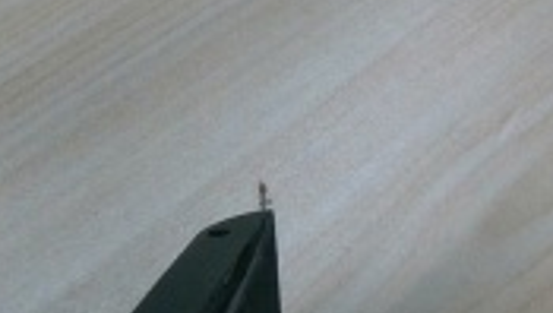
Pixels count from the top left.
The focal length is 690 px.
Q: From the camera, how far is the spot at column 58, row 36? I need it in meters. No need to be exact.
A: 0.15 meters.
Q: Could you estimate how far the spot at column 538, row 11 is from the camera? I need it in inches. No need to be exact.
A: 6 inches.
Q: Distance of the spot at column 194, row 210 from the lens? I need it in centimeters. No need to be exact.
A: 13 centimeters.
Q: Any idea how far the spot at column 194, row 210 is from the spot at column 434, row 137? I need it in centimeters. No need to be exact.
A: 5 centimeters.
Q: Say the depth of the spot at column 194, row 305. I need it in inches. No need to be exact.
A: 3 inches.
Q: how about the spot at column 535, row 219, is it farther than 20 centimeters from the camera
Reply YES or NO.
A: NO.
